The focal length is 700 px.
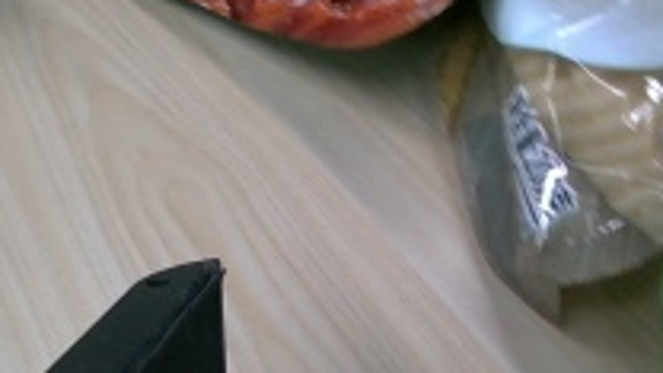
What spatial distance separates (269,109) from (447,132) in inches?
2.11

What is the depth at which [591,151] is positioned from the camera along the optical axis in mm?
138

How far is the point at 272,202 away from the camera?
18.8cm

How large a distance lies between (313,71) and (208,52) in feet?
0.123

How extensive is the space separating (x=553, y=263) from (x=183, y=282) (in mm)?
78

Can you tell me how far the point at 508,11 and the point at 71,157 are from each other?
0.133 metres

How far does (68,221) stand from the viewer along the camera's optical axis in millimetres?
200

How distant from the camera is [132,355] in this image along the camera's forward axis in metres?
0.072

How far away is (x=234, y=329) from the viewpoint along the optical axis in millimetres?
168

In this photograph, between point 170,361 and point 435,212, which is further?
point 435,212

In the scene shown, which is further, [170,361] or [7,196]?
[7,196]

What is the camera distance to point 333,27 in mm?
186

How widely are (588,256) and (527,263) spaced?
0.049 feet

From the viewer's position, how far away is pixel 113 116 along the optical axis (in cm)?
22.1

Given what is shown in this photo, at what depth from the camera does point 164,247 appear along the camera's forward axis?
0.187m

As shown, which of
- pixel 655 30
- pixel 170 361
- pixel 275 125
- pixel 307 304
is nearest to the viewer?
pixel 170 361

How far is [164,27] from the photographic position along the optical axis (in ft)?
0.789

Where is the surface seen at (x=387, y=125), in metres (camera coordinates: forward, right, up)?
(0.195, 0.016, 0.017)

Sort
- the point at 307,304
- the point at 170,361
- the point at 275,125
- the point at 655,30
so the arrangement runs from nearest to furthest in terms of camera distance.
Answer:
1. the point at 170,361
2. the point at 655,30
3. the point at 307,304
4. the point at 275,125

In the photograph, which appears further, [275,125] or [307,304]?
[275,125]

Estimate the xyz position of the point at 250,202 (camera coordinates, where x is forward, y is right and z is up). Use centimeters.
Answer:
(19.0, -2.2, -0.5)

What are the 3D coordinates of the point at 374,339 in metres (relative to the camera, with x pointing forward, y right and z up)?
(0.158, 0.010, -0.036)

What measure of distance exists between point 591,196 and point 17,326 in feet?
0.475
